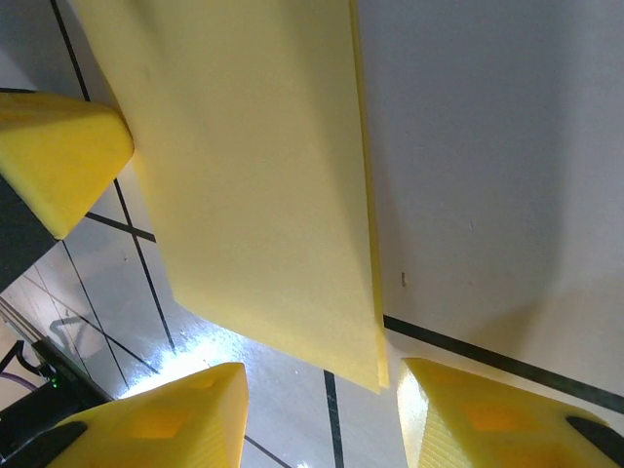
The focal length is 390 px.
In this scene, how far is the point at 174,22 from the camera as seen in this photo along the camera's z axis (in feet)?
0.313

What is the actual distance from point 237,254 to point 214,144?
0.113ft

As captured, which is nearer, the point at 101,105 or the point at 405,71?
the point at 405,71

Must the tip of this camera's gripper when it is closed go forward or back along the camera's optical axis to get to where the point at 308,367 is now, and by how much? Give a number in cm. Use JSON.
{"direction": "forward", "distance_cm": 3.0}

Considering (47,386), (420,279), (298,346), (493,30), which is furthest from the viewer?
(47,386)

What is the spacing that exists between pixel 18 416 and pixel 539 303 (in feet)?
1.577

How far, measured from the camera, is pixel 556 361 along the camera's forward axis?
2.78 inches

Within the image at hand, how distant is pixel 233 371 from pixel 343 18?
0.240 feet

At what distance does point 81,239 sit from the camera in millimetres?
211

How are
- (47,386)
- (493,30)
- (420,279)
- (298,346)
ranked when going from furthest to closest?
1. (47,386)
2. (298,346)
3. (420,279)
4. (493,30)

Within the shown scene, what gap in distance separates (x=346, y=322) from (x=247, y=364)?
0.213ft

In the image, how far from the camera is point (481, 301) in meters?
0.075

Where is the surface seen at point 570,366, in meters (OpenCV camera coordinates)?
(0.047, 0.023, 0.069)

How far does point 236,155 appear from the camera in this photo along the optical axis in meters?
0.102

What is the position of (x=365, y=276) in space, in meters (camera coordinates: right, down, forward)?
(0.013, 0.009, 0.091)

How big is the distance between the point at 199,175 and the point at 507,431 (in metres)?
0.098

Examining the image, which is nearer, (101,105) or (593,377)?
(593,377)

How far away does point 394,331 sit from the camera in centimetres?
9.3

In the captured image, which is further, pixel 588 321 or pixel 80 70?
pixel 80 70

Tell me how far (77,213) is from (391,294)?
96 millimetres

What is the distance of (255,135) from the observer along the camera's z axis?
0.094 metres

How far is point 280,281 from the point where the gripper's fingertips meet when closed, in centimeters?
3.1

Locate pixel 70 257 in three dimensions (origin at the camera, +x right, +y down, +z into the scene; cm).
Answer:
(-15.0, 1.2, 23.8)

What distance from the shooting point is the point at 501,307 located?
2.88 inches

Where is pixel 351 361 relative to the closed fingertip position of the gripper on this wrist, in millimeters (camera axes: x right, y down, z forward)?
(9, 0, 14)

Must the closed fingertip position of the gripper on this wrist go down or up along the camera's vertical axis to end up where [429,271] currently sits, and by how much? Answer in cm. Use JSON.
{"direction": "up", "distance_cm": 2.7}

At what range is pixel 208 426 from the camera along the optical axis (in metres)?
0.065
